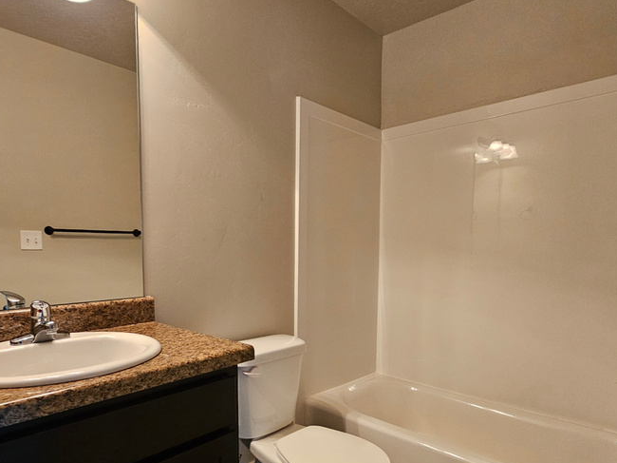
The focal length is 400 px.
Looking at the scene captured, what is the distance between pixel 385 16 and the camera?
100.0 inches

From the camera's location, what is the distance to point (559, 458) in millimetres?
1859

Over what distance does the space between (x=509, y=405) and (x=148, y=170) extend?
209 centimetres

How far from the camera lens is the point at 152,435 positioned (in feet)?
2.75

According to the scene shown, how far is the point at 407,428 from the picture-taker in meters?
2.33

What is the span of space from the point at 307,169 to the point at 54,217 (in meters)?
1.22

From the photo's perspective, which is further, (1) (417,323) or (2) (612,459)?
(1) (417,323)

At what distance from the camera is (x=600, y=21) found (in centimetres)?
208

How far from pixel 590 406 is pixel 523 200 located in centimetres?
102

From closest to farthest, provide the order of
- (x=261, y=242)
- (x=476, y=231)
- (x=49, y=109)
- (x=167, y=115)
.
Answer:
(x=49, y=109) < (x=167, y=115) < (x=261, y=242) < (x=476, y=231)

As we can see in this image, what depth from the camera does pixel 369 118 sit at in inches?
103

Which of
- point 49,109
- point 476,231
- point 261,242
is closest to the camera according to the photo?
point 49,109

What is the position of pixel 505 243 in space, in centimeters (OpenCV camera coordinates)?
(100, 9, 220)

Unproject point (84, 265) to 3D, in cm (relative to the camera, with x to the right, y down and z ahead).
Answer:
(-78, 12, 128)

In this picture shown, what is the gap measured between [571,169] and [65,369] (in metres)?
2.28

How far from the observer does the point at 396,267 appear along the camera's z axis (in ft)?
8.40

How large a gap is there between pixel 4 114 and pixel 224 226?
86cm

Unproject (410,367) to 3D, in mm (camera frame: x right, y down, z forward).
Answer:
(612, 850, 2445)

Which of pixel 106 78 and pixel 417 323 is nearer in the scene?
pixel 106 78

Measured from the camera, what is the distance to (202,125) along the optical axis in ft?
5.48

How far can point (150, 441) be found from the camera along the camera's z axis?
834 millimetres

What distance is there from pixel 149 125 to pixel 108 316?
0.72m
